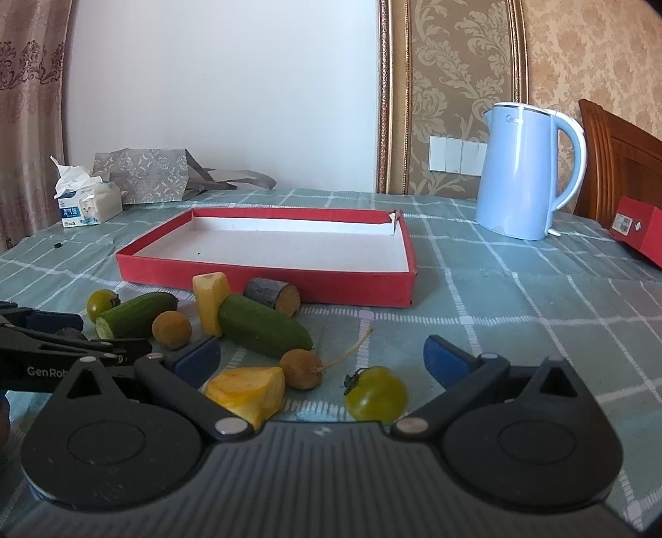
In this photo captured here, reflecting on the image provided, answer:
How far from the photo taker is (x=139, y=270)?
289 millimetres

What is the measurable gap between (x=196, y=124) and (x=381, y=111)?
566mm

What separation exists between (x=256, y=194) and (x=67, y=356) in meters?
0.60

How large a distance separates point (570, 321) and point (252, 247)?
1.264 ft

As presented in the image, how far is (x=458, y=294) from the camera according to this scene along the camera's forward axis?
29.2 centimetres

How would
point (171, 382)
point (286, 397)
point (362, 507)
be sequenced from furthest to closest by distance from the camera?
point (286, 397) → point (171, 382) → point (362, 507)

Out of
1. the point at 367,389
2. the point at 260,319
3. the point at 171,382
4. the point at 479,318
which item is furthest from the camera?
the point at 479,318

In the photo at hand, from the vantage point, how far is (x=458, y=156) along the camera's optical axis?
0.70 m

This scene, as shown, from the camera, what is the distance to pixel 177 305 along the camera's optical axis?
0.25 meters

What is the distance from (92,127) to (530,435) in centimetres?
137.6

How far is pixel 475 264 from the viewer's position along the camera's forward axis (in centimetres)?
35.5

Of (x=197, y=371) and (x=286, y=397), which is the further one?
(x=286, y=397)

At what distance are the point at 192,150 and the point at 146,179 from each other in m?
0.32

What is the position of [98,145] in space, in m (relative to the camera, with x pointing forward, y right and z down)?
(0.904, -0.865, -0.451)

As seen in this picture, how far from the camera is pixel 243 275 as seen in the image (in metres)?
0.27

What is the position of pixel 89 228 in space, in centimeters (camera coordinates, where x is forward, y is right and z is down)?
(49.5, -47.0, -6.8)

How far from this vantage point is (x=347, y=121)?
794 mm

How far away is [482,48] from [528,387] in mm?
861

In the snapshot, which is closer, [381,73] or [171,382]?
[171,382]

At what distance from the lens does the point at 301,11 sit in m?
0.67

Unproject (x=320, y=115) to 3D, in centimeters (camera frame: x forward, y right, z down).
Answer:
(79.7, -0.3, -40.9)

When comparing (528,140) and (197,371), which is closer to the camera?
(197,371)

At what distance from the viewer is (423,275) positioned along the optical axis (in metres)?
0.33
